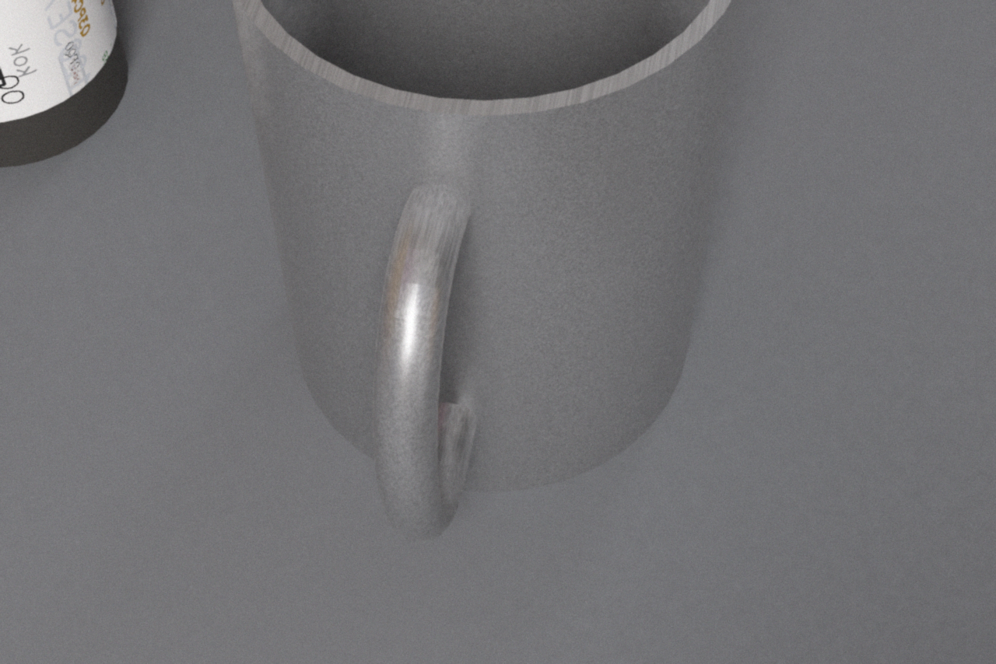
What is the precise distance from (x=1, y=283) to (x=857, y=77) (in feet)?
0.668

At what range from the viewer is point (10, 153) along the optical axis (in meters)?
0.378

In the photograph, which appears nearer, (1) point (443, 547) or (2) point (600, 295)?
(2) point (600, 295)

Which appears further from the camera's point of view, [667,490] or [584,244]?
[667,490]

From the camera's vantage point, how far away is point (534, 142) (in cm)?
24.7

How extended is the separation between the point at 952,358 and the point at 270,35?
171 millimetres

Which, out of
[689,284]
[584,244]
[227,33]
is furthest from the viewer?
[227,33]

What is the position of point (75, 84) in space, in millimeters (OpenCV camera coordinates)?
(-95, -56, 373)

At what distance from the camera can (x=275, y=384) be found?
347 millimetres

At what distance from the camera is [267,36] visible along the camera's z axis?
0.251 m

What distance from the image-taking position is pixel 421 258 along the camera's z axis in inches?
9.64

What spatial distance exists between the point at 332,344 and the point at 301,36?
0.058 m

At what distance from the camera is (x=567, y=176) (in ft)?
0.837

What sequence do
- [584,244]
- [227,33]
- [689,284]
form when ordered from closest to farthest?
1. [584,244]
2. [689,284]
3. [227,33]

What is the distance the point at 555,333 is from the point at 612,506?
54 mm

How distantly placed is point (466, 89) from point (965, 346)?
0.390ft

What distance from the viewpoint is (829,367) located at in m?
0.348

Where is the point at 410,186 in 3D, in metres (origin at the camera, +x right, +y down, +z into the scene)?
(-0.014, -0.023, 0.257)

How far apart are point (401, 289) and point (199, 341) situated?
0.394 feet

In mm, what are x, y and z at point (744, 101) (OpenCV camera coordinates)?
(58, -55, 392)

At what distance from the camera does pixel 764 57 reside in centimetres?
40.0

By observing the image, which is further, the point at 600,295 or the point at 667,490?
the point at 667,490

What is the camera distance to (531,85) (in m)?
0.351
